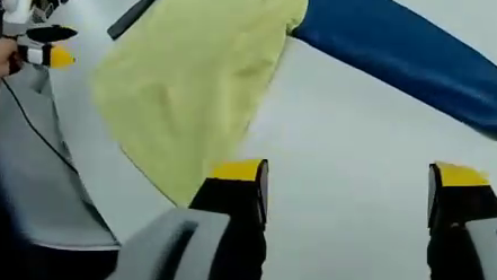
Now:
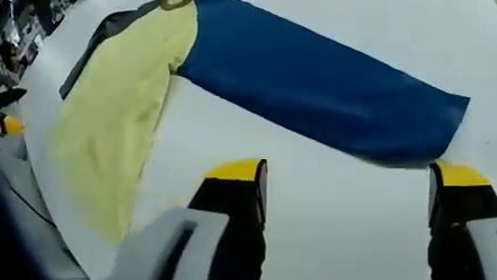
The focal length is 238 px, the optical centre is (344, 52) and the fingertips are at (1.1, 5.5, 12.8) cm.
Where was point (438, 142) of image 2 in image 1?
out of view
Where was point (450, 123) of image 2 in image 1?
out of view
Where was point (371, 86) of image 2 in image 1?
[482, 77]
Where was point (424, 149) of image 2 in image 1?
out of view
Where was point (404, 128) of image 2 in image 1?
out of view
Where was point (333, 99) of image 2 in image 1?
[455, 82]
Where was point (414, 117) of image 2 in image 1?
out of view
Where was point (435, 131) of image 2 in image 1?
out of view
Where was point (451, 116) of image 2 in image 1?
out of view
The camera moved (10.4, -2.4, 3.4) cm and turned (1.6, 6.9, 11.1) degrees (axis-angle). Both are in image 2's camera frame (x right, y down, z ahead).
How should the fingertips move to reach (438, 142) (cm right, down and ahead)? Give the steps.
Same point in image 1: out of view, so can't triangulate
Estimated depth ≈ 16.1 cm
Right of the camera ≈ 7.1 cm
Down from the camera ≈ 6.8 cm
From the fingertips = (right, down, depth) - fingertips = (7.1, 6.8, 16.1) - (1.1, 5.5, 12.8) = (6.0, 1.3, 3.3) cm
Between the fingers? no
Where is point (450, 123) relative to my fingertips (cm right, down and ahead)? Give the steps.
Same point in image 1: out of view, so can't triangulate
Estimated depth ≈ 17.1 cm
Right of the camera ≈ 8.4 cm
Down from the camera ≈ 5.7 cm
From the fingertips = (right, down, depth) - fingertips = (8.4, 5.7, 17.1) - (1.1, 5.5, 12.8) = (7.3, 0.2, 4.3) cm
Between the fingers? no
